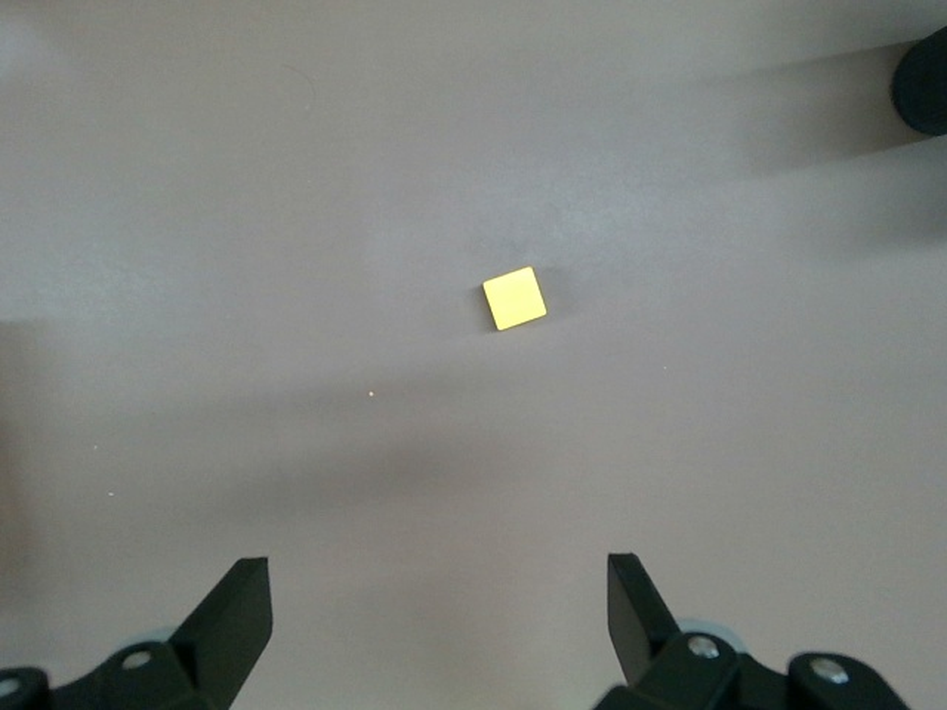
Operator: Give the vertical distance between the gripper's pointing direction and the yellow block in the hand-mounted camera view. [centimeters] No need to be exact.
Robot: up: 7 centimeters
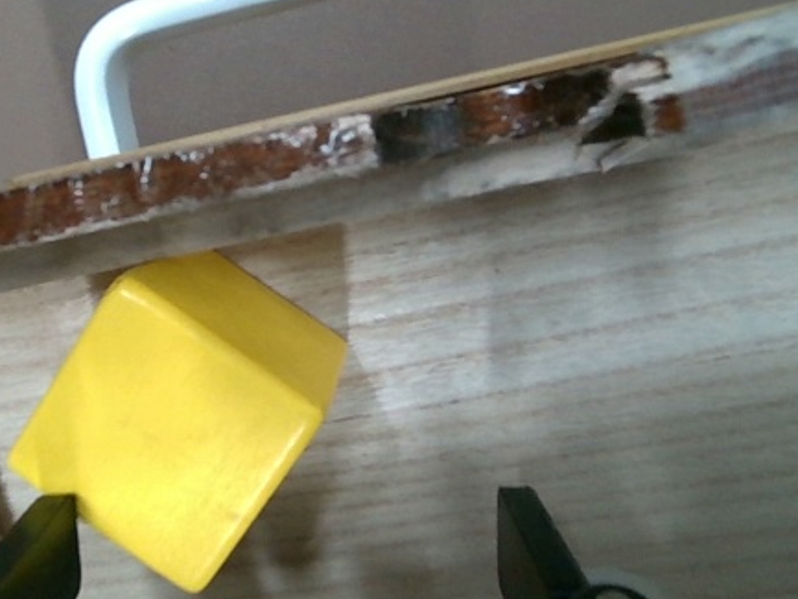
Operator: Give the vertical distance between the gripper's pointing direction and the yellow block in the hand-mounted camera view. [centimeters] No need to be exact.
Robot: up: 3 centimeters
